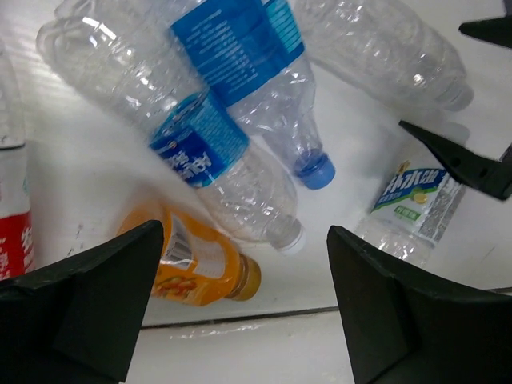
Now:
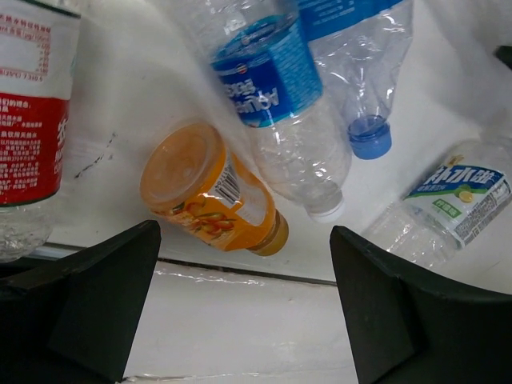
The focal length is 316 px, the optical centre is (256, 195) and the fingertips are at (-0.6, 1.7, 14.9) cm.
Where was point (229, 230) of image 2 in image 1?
[194, 288]
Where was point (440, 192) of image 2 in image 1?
[398, 199]
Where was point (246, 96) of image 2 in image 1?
[183, 164]
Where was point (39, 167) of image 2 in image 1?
[11, 275]
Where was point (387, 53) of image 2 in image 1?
[302, 99]
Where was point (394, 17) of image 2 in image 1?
[296, 71]
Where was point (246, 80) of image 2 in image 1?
[179, 152]
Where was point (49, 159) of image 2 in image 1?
[18, 266]
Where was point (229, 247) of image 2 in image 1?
[204, 301]
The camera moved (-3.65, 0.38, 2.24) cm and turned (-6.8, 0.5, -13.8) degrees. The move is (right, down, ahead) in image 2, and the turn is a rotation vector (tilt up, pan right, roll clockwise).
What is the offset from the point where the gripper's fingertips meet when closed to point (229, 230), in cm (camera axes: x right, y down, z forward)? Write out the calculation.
Match in image 1: (194, 288)
Lens distortion: small
Corrected for the turn = (194, 288) rotated by (6.8, -0.5, 13.8) degrees = (177, 232)
Shift in x = 177 − 229 = -52 px
Pixels from centre = 177 − 256 = -79 px
Depth = (focal length × move right − pixels from centre × move ahead) ÷ shift = (316 × (-3.65) − (-79) × 2.24) ÷ (-52) = (-1153.4 − (-176.96)) ÷ (-52) = -976.44 ÷ (-52) = 18.8 cm
Right of the camera = (x − centre x) × depth ÷ focal length = (229 − 256) × 18.8 ÷ 316 = -1.6 cm
Down from the camera = (y − centre y) × depth ÷ focal length = (230 − 195) × 18.8 ÷ 316 = 2.1 cm
Offset = (right, down, depth) − fingertips = (-1.6, 2.1, 18.8) − (-0.6, 1.7, 14.9) = (-1.0, 0.4, 3.9) cm
Between the fingers? no
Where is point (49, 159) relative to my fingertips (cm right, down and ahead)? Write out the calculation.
Match in image 1: (18, 266)
Lens distortion: small
Corrected for the turn = (18, 266) rotated by (6.8, -0.5, 13.8) degrees = (10, 170)
Shift in x = 10 − 49 = -39 px
Pixels from centre = 10 − 256 = -246 px
Depth = (focal length × move right − pixels from centre × move ahead) ÷ shift = (316 × (-3.65) − (-246) × 2.24) ÷ (-39) = (-1153.4 − (-551.04)) ÷ (-39) = -602.36 ÷ (-39) = 15.4 cm
Right of the camera = (x − centre x) × depth ÷ focal length = (49 − 256) × 15.4 ÷ 316 = -10.1 cm
Down from the camera = (y − centre y) × depth ÷ focal length = (159 − 195) × 15.4 ÷ 316 = -1.8 cm
Offset = (right, down, depth) − fingertips = (-10.1, -1.8, 15.4) − (-0.6, 1.7, 14.9) = (-9.5, -3.5, 0.5) cm
Between the fingers? no
